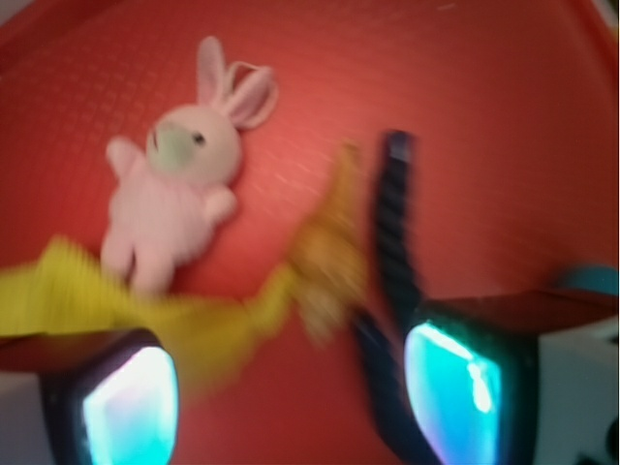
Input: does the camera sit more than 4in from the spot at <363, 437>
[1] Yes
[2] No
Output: [1] Yes
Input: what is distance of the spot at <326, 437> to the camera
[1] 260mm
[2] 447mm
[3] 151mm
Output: [3] 151mm
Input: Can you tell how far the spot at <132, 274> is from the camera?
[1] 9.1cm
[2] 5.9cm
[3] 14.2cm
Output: [3] 14.2cm
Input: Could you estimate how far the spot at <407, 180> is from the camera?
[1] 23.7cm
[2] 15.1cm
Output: [2] 15.1cm
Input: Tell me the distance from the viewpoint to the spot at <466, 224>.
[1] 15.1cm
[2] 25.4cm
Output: [1] 15.1cm
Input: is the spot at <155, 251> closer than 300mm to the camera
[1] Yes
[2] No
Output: [1] Yes
